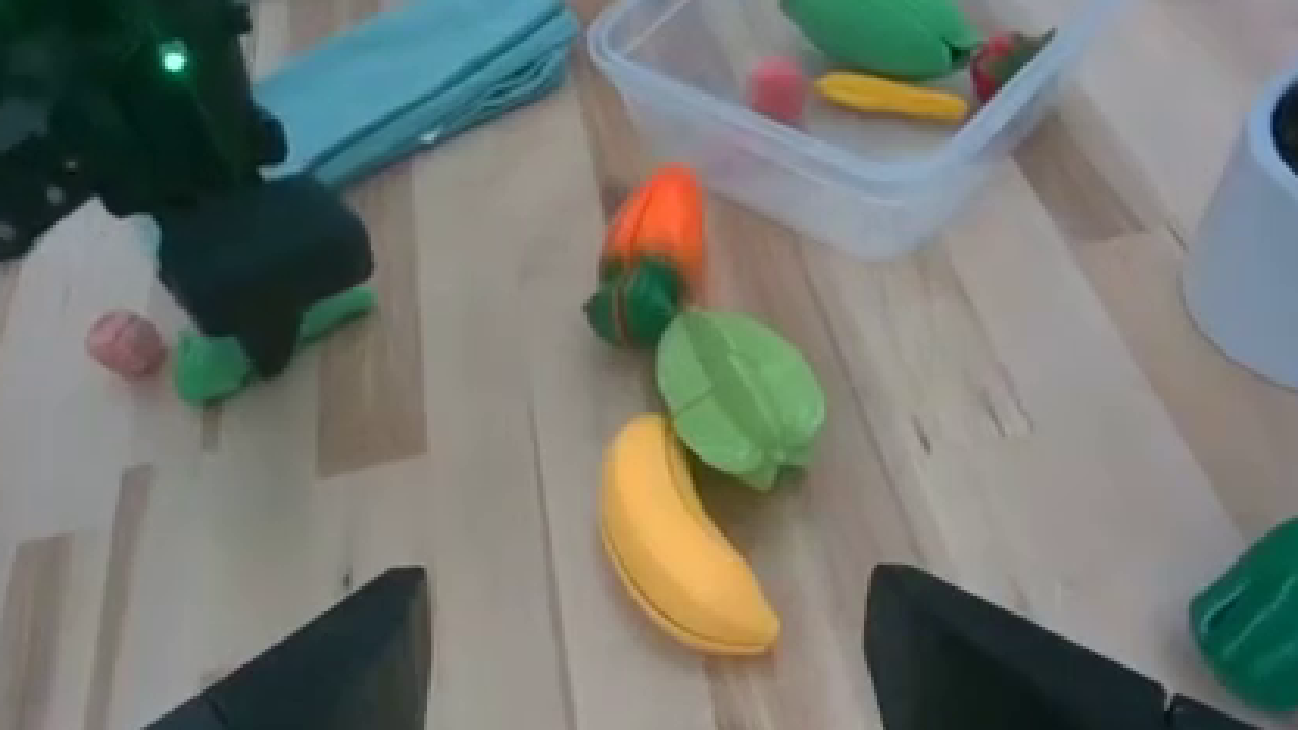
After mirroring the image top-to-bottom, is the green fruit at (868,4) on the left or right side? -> right
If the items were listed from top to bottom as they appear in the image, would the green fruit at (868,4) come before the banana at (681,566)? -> yes
